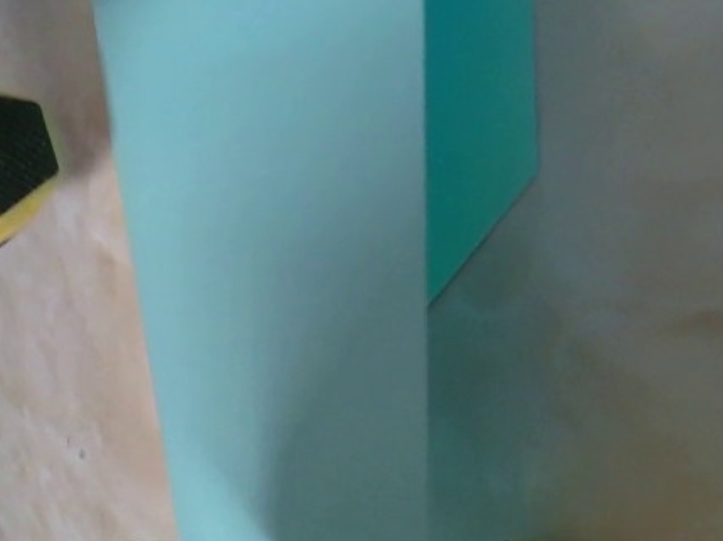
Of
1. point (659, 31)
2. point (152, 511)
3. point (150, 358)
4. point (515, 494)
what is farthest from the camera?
point (152, 511)

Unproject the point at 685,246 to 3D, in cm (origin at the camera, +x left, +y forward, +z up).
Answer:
(-3.6, 7.4, 0.3)

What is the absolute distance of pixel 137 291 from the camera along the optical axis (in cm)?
15.5

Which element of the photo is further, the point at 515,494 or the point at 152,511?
the point at 152,511

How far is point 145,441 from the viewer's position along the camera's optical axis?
172 mm

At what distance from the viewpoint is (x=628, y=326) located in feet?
0.262

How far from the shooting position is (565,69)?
0.081 metres

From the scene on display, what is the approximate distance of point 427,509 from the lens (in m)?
0.106

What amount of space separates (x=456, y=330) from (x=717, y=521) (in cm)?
4.0

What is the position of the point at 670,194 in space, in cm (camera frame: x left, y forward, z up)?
(-3.4, 7.5, 0.8)

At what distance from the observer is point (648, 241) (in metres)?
0.077

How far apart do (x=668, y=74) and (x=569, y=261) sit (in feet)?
0.077

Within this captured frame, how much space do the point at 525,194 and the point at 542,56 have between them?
17 mm

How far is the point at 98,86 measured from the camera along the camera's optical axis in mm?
157

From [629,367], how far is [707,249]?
0.017 m

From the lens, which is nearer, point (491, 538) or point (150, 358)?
point (491, 538)

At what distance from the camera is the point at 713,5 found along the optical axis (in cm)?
6.9

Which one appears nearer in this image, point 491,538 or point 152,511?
point 491,538

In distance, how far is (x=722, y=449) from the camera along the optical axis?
7.4 centimetres

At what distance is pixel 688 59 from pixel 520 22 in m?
0.021

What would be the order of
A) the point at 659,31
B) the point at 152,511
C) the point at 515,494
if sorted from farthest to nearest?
the point at 152,511 > the point at 515,494 > the point at 659,31

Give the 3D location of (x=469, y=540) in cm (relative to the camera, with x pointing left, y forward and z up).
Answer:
(-1.7, 10.1, -4.2)
